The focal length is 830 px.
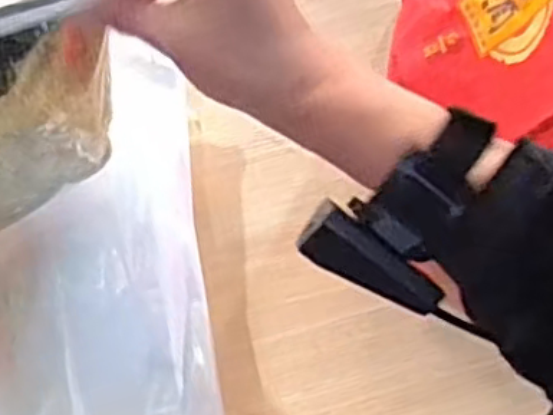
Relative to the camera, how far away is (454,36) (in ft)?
2.239

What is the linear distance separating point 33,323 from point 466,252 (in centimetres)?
35.6

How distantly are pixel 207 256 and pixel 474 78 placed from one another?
10.44 inches

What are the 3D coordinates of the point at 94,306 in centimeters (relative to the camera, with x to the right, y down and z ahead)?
(-13.7, 7.4, 62.1)

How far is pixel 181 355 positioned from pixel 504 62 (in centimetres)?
33.1

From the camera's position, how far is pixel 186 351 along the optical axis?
0.631 metres

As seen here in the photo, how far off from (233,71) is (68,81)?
10.5cm

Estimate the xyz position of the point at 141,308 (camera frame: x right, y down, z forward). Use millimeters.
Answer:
(-103, 76, 632)

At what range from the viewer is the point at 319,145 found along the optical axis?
0.393 m

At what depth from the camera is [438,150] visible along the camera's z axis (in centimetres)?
37.8

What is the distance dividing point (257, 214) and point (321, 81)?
0.358 meters

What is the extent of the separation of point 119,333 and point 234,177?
18.3 cm

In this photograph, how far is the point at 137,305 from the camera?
63.2 cm

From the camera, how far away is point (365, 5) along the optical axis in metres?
0.799

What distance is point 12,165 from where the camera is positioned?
0.460 m

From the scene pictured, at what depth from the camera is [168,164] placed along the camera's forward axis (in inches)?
25.92

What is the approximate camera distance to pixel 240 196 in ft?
2.412

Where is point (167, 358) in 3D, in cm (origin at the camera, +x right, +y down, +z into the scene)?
(-8.3, 11.2, 62.9)
